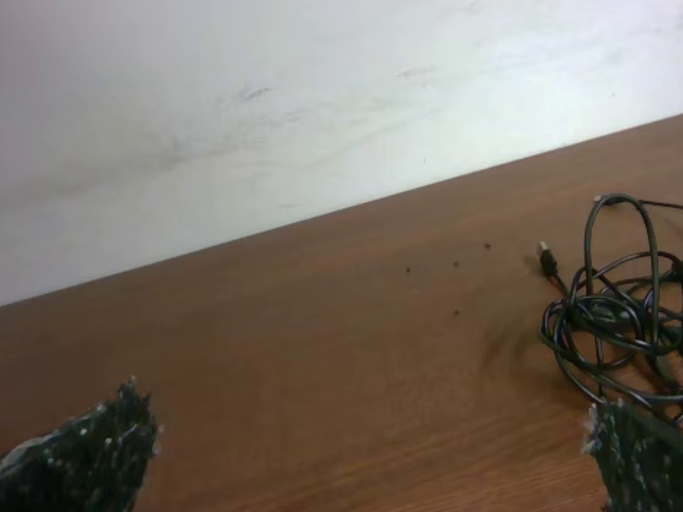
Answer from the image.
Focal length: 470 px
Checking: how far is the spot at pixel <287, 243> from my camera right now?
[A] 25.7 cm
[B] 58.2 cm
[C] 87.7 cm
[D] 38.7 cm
[B]

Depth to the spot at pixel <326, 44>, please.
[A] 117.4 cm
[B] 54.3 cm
[B]

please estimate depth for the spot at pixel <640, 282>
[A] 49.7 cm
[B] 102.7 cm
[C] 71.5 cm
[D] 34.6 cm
[D]

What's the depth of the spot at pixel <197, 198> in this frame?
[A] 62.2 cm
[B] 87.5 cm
[A]

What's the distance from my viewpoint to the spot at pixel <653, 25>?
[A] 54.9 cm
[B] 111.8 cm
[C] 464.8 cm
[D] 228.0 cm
[A]

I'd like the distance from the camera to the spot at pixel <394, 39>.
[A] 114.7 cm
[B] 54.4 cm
[B]

